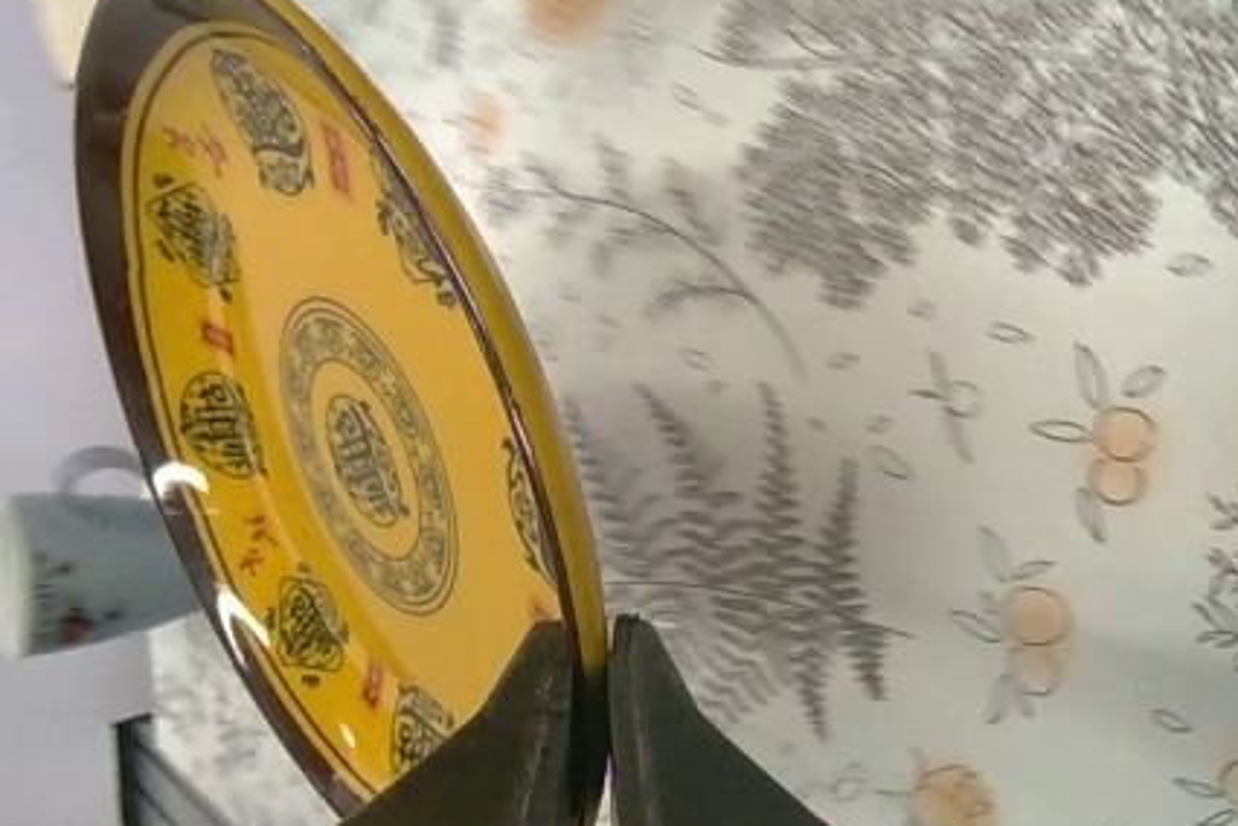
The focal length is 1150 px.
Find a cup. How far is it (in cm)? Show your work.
Location: (85, 571)
Edges: (43, 491), (104, 639)
Size in the image = √((104 - 43)² + (639 - 491)²) = 160 px
Real size ≈ 6.7 cm
Distance from the camera = focal length · real size / size in the image = 1150 · 6.7 / 160 = 48.2 cm
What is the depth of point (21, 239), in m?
0.587
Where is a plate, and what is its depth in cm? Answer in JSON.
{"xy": [344, 417], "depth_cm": 19.2}
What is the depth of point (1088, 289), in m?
0.191
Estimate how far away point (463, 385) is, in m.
0.155
